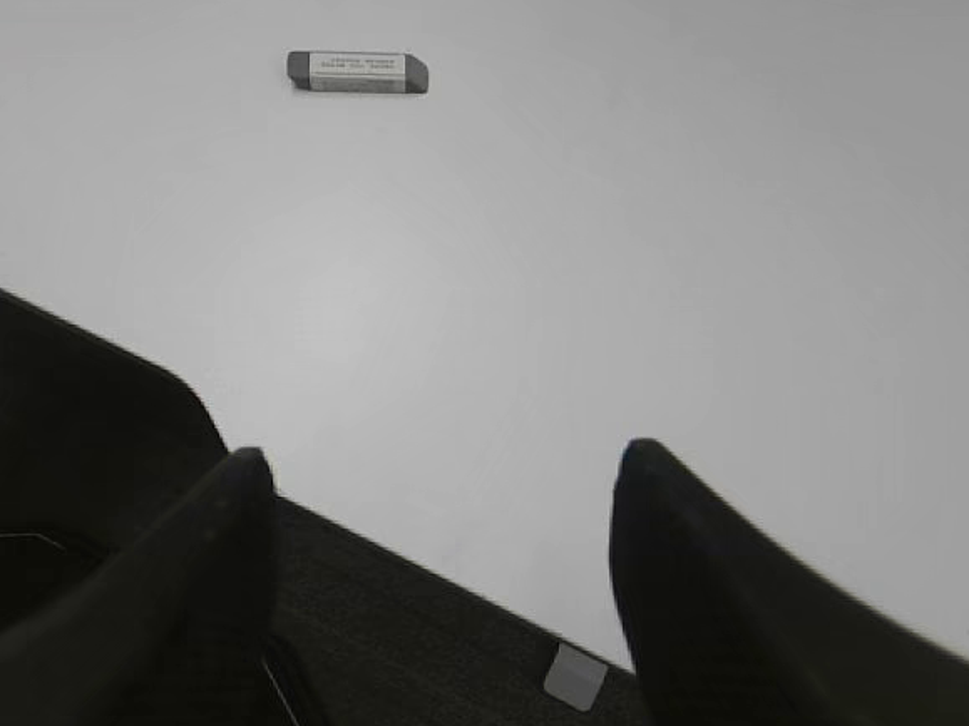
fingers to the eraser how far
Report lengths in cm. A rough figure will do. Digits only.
30

